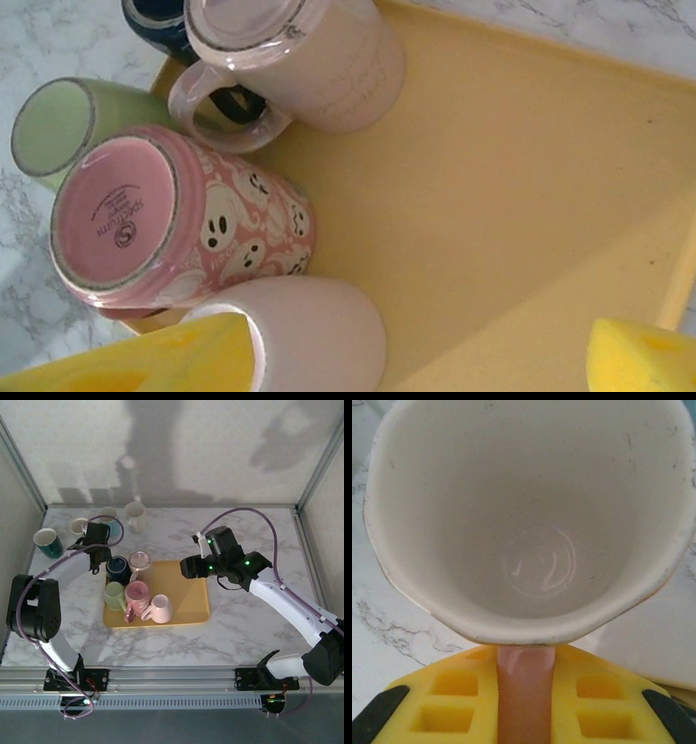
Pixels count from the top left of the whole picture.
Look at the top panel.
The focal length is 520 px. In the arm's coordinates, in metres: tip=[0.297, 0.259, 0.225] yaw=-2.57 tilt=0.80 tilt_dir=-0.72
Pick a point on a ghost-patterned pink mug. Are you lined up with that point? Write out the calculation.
Ghost-patterned pink mug: at (180, 215)
Spot straight below the gripper: (526, 327)
Error right in the image ≈ -0.134 m
Error up in the image ≈ 0.045 m
Image right, in the arm's axes = (cos(yaw), sin(yaw)) = (cos(-2.57), sin(-2.57)) = (-0.841, -0.541)
Image up, in the arm's axes = (-sin(yaw), cos(yaw)) = (0.541, -0.841)
Move = error right · image right + error up · image up = -0.134 · (-0.841, -0.541) + 0.045 · (0.541, -0.841) = (0.137, 0.035) m
Target = tip + move = (0.297, 0.259) + (0.137, 0.035) = (0.434, 0.294) m
Distance to move = √(0.137² + 0.035²) = 0.141 m
Lined up (within 0.02 m)? 0.141 ≥ 0.02, so no
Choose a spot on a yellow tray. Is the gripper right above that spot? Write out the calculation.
Yellow tray: at (550, 215)
Spot straight below the gripper: (526, 327)
Error right in the image ≈ 0.017 m
Error up in the image ≈ 0.059 m
Image right, in the arm's axes = (cos(yaw), sin(yaw)) = (cos(-2.57), sin(-2.57)) = (-0.841, -0.541)
Image up, in the arm's axes = (-sin(yaw), cos(yaw)) = (0.541, -0.841)
Move = error right · image right + error up · image up = 0.017 · (-0.841, -0.541) + 0.059 · (0.541, -0.841) = (0.018, -0.059) m
Target = tip + move = (0.297, 0.259) + (0.018, -0.059) = (0.315, 0.200) m
Distance to move = √(0.018² + (-0.059)²) = 0.062 m
Lined up (within 0.02 m)? 0.062 ≥ 0.02, so no
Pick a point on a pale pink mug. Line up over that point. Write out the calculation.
Pale pink mug: at (318, 348)
Spot straight below the gripper: (526, 327)
Error right in the image ≈ -0.087 m
Error up in the image ≈ -0.009 m
Image right, in the arm's axes = (cos(yaw), sin(yaw)) = (cos(-2.57), sin(-2.57)) = (-0.841, -0.541)
Image up, in the arm's axes = (-sin(yaw), cos(yaw)) = (0.541, -0.841)
Move = error right · image right + error up · image up = -0.087 · (-0.841, -0.541) + (-0.009) · (0.541, -0.841) = (0.068, 0.055) m
Target = tip + move = (0.297, 0.259) + (0.068, 0.055) = (0.365, 0.314) m
Distance to move = √(0.068² + 0.055²) = 0.087 m
Lined up before moving (within 0.02 m)? 0.087 ≥ 0.02, so no
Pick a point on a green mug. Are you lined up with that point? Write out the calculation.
Green mug: at (65, 129)
Spot straight below the gripper: (526, 327)
Error right in the image ≈ -0.227 m
Error up in the image ≈ 0.098 m
Image right, in the arm's axes = (cos(yaw), sin(yaw)) = (cos(-2.57), sin(-2.57)) = (-0.841, -0.541)
Image up, in the arm's axes = (-sin(yaw), cos(yaw)) = (0.541, -0.841)
Move = error right · image right + error up · image up = -0.227 · (-0.841, -0.541) + 0.098 · (0.541, -0.841) = (0.244, 0.040) m
Target = tip + move = (0.297, 0.259) + (0.244, 0.040) = (0.541, 0.299) m
Distance to move = √(0.244² + 0.040²) = 0.247 m
Lined up (within 0.02 m)? 0.247 ≥ 0.02, so no
